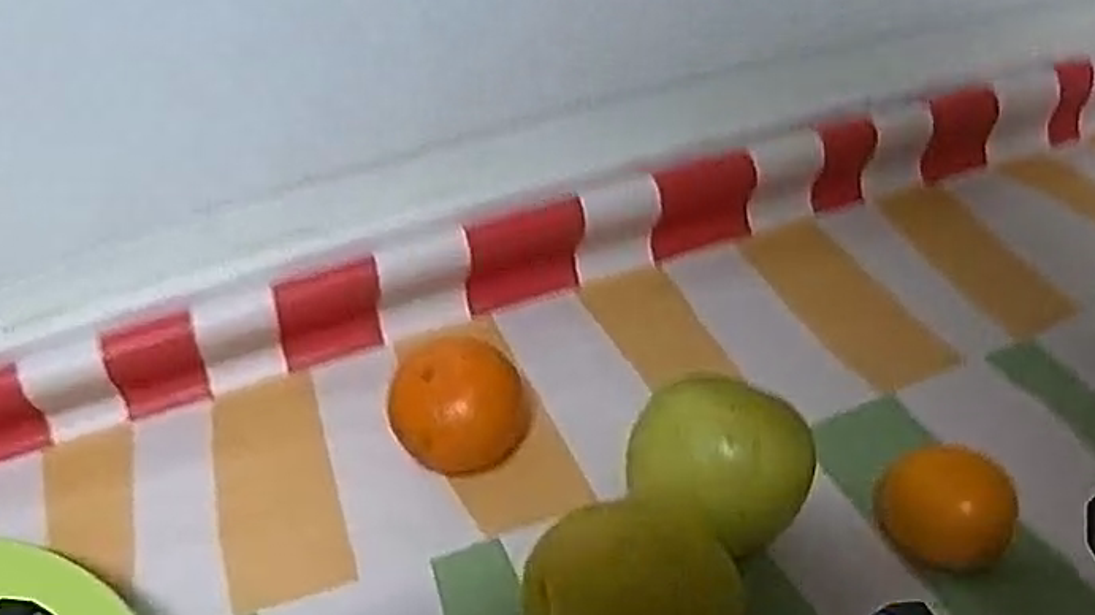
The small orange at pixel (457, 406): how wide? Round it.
0.04 m

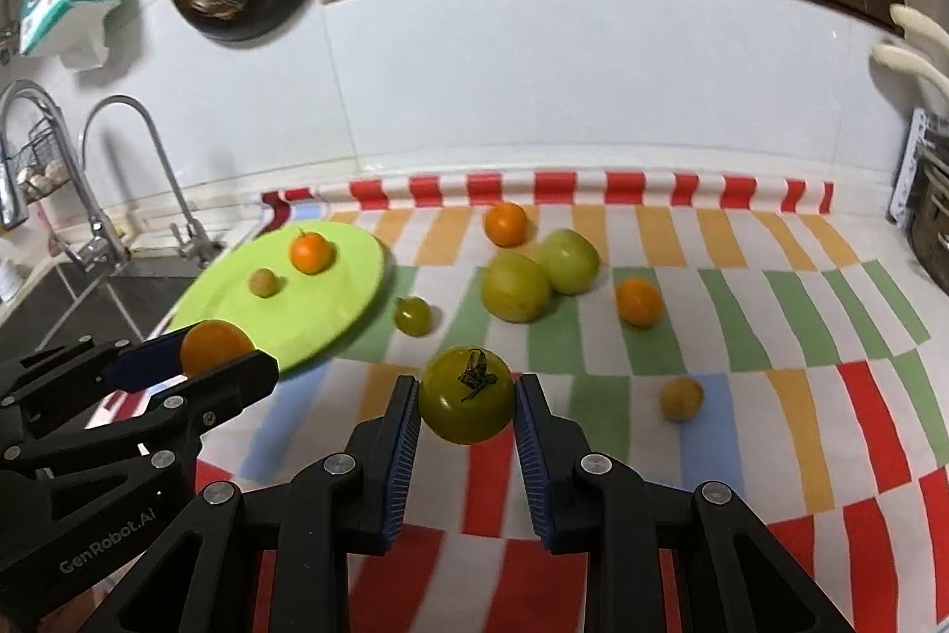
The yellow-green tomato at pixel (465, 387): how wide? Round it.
0.03 m

